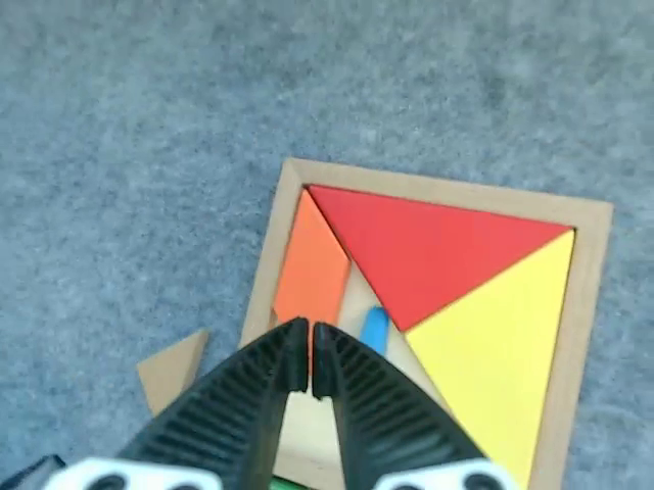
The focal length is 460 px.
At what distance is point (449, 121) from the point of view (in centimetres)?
18.0

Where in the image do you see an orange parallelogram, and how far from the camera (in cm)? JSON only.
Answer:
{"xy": [313, 272], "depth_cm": 17.6}

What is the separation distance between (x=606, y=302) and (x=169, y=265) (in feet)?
0.57

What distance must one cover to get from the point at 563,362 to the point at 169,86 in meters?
0.20

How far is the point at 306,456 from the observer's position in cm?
17.2

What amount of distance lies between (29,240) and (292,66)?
6.08 inches

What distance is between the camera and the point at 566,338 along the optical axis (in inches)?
5.93

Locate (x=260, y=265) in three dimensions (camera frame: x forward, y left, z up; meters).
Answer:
(0.183, 0.031, -0.008)

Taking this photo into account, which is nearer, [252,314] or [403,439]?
[403,439]

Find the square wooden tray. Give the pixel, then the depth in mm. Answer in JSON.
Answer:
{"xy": [439, 190], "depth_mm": 168}

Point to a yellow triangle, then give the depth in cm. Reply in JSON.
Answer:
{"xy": [491, 352], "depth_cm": 15.5}

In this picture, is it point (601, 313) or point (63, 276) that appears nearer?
point (601, 313)

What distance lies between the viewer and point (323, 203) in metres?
0.18

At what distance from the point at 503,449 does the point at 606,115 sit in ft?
0.40

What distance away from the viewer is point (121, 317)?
20.7 centimetres

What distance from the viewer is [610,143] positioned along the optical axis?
0.537 feet

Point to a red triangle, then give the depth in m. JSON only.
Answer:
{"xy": [423, 247], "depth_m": 0.166}

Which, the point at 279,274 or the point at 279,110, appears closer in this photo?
the point at 279,274

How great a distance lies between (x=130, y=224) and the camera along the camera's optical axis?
0.698 ft

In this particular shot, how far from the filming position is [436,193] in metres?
0.17

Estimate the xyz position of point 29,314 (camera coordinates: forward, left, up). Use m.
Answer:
(0.221, 0.147, -0.033)
